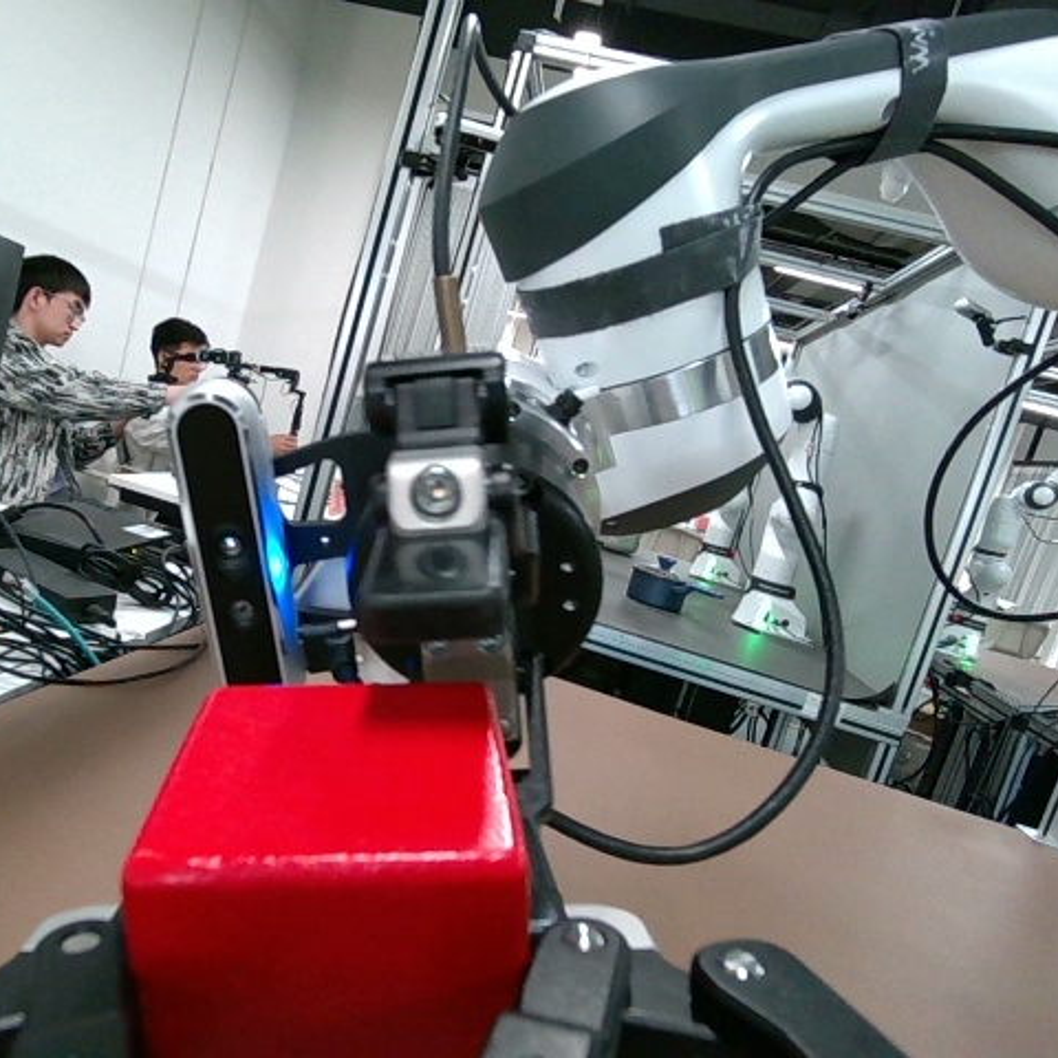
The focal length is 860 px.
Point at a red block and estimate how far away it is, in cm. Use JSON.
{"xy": [327, 898], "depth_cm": 10.4}
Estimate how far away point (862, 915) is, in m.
0.74
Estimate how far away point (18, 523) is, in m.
1.06
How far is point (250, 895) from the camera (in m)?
0.10
